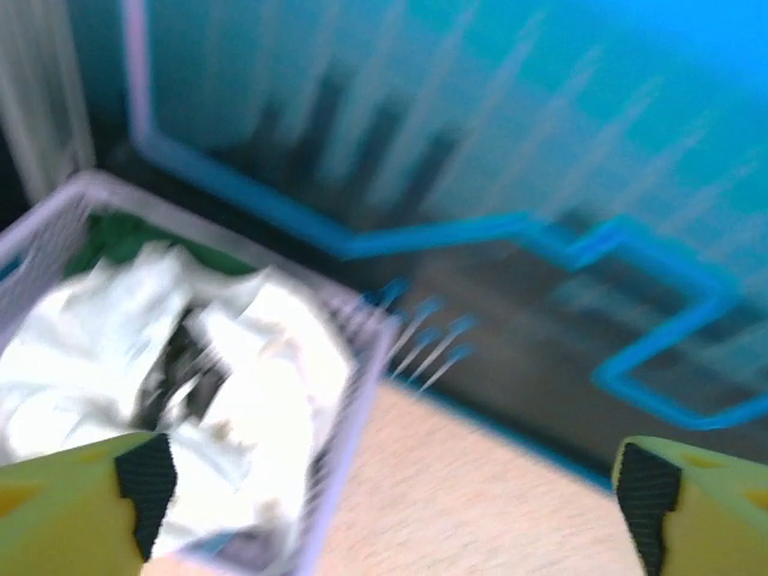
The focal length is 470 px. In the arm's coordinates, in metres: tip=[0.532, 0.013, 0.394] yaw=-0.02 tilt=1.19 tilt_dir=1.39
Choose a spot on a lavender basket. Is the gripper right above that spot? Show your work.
Lavender basket: at (355, 384)
Spot straight below the gripper: below the image
Error right in the image ≈ 0.082 m
Error up in the image ≈ 0.176 m
Image right, in the arm's axes = (cos(yaw), sin(yaw)) = (cos(-0.02), sin(-0.02)) = (1.000, -0.020)
Image up, in the arm's axes = (-sin(yaw), cos(yaw)) = (0.020, 1.000)
Move = error right · image right + error up · image up = 0.082 · (1.000, -0.020) + 0.176 · (0.020, 1.000) = (0.086, 0.174) m
Target = tip + move = (0.532, 0.013) + (0.086, 0.174) = (0.618, 0.187) m
Length of the move = √(0.086² + 0.174²) = 0.194 m
Lined up (within 0.02 m)? 0.194 ≥ 0.02, so no
